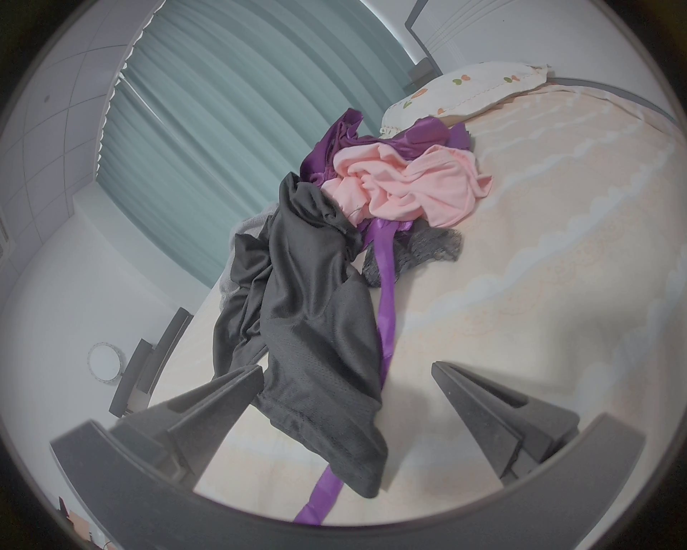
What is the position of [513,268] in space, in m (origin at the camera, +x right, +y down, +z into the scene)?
(0.104, -0.004, 0.088)

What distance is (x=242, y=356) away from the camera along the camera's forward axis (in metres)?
0.22

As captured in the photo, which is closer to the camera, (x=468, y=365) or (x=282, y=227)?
(x=468, y=365)

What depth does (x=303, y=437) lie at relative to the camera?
9.6 cm

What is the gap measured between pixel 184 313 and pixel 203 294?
0.38 metres

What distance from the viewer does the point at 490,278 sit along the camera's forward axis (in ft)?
0.31

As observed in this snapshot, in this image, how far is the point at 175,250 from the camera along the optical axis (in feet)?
6.27

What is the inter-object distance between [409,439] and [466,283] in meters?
0.10

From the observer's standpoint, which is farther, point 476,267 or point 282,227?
point 282,227

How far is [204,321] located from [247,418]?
0.67 m

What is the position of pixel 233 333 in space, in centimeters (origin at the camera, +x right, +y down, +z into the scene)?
(-16.8, 8.9, 25.3)

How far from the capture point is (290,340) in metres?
0.13

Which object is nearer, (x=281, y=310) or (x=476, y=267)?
(x=476, y=267)

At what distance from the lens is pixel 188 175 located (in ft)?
4.14

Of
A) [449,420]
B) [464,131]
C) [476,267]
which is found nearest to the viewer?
[449,420]

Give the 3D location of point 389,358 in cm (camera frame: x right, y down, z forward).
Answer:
(2.9, 5.2, 10.9)

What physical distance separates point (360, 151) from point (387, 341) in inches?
7.63

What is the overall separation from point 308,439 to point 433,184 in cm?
21.3

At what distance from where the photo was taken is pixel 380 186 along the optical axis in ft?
0.59

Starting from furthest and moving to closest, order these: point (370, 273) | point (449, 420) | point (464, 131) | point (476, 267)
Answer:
1. point (464, 131)
2. point (370, 273)
3. point (476, 267)
4. point (449, 420)

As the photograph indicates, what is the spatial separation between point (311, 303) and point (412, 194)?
0.13m

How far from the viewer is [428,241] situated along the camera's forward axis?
13.8 centimetres

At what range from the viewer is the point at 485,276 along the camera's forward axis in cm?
9.9
